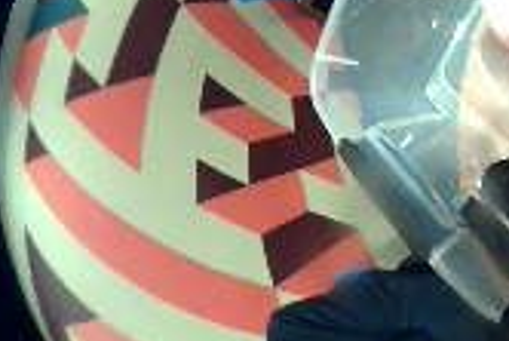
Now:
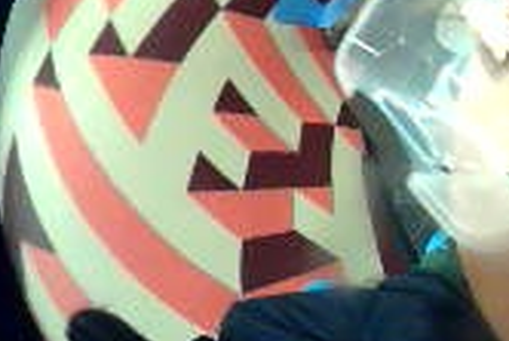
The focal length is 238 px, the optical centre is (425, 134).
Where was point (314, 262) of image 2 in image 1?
[335, 236]
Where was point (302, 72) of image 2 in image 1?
[279, 45]
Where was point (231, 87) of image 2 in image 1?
[212, 82]
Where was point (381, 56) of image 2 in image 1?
[362, 63]
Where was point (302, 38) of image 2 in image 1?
[272, 10]
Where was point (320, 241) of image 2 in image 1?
[336, 215]
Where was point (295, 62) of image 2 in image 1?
[271, 37]
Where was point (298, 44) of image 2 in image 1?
[270, 16]
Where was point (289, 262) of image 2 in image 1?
[312, 243]
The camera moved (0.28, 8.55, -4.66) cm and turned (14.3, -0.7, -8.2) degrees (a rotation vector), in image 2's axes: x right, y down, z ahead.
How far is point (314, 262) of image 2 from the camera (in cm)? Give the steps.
In image 1: (335, 236)
Lens distortion: too large to triangulate
Depth ≈ 101.1 cm
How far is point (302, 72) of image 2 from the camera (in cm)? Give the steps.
In image 1: (279, 45)
Lens distortion: too large to triangulate
Depth ≈ 164.9 cm
